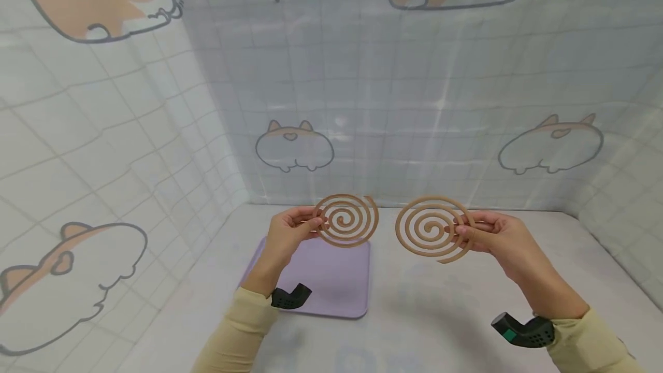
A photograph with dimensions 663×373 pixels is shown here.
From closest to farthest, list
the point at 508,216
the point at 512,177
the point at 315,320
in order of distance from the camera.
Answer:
1. the point at 508,216
2. the point at 315,320
3. the point at 512,177

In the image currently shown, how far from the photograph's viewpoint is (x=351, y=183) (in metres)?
0.694

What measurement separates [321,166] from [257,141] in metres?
0.181

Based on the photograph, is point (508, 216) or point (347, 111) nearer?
point (508, 216)

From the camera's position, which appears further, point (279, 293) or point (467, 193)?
point (467, 193)

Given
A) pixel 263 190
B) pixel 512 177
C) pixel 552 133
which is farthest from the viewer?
pixel 263 190

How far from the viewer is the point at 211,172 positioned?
2.139ft

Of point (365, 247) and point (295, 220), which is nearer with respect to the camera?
point (295, 220)

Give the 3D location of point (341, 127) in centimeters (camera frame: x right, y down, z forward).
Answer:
(0.3, -15.8, 58.0)

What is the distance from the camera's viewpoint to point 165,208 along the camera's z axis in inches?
19.61

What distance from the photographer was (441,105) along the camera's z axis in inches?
20.20

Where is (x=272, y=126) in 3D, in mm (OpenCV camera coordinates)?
(-167, -162, 586)

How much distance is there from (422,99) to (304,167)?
1.160 feet

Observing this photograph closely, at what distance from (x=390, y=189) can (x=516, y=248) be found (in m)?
0.409

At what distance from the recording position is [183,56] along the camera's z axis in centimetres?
48.0

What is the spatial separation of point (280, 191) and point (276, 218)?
0.379 metres

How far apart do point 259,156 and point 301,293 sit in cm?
42.6

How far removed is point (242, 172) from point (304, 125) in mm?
277

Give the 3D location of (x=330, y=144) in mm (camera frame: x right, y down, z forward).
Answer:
(-25, -118, 616)

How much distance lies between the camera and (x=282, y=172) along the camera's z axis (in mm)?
697

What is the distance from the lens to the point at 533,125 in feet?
1.709

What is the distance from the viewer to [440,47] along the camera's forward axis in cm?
44.0

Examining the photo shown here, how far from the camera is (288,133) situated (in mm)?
591
